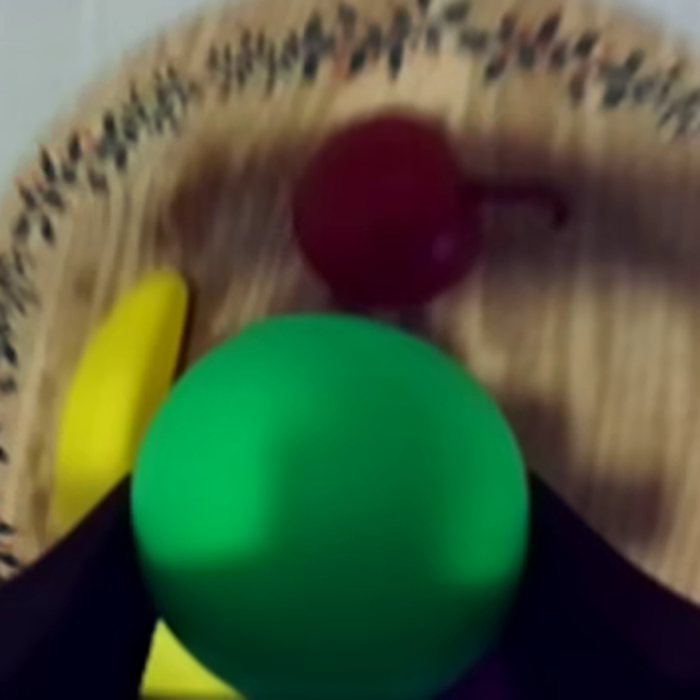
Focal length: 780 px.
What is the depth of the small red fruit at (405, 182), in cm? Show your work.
Real size ≈ 4.5 cm
Edges: (369, 120), (462, 278)
Apparent size = sqrt((462 - 369)^2 + (278 - 120)^2) = 183 px
Distance from the camera = focal length * real size / apparent size = 780 * 4.5 / 183 = 19.2 cm
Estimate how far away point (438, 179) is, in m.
0.181
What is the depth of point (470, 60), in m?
0.214
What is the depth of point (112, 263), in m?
0.233
